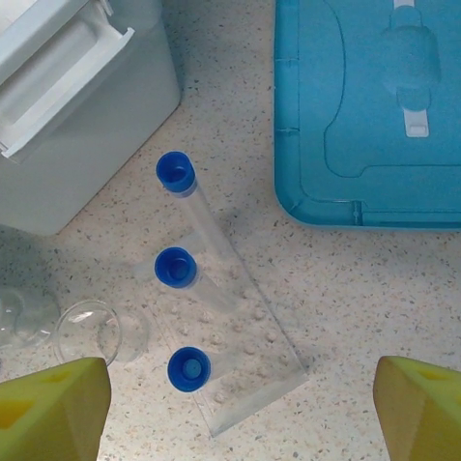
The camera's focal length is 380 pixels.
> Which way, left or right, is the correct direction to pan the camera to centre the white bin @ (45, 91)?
Left
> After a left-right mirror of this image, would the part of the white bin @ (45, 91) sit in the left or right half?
Right
